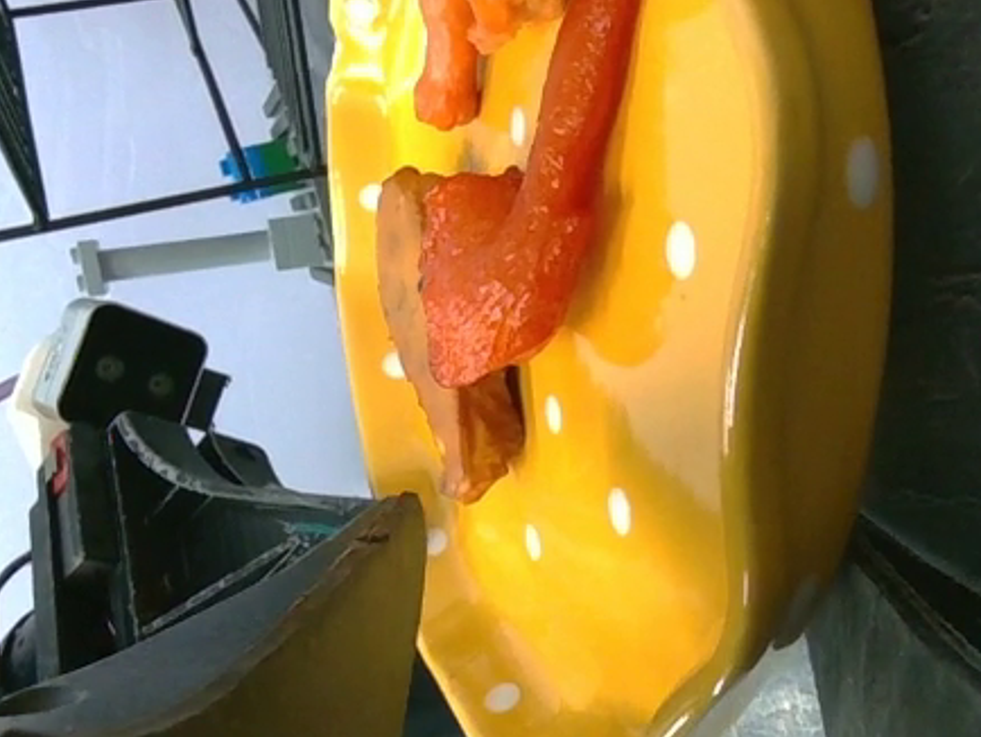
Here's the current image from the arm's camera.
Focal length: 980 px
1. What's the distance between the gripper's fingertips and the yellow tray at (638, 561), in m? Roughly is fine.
about 0.01m
